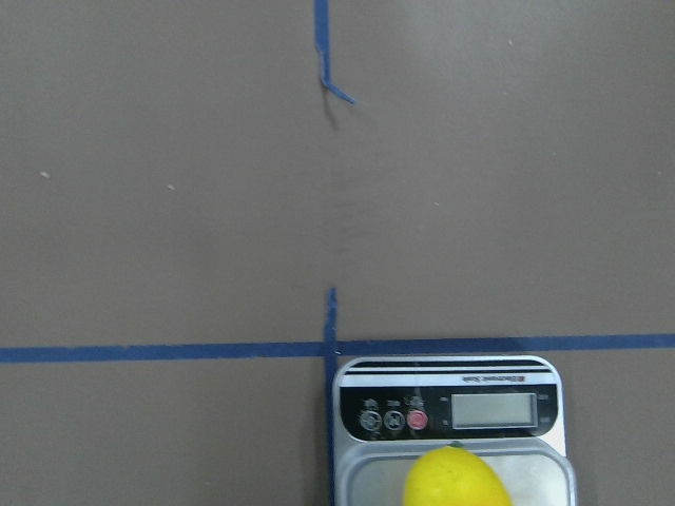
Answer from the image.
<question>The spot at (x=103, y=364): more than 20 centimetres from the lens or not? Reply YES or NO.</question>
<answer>YES.</answer>
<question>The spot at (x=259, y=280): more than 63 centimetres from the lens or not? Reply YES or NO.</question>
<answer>NO.</answer>
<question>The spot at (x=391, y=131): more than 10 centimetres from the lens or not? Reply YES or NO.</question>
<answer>YES.</answer>
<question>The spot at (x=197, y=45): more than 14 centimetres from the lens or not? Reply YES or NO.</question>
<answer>YES.</answer>
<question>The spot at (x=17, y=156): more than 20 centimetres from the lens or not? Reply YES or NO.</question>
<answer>YES.</answer>
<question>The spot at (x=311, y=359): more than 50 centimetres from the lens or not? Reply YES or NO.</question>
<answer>NO.</answer>
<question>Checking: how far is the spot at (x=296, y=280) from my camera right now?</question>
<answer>Approx. 32.6 centimetres.</answer>
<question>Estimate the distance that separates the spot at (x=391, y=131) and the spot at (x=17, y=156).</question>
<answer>Approx. 24.6 centimetres.</answer>
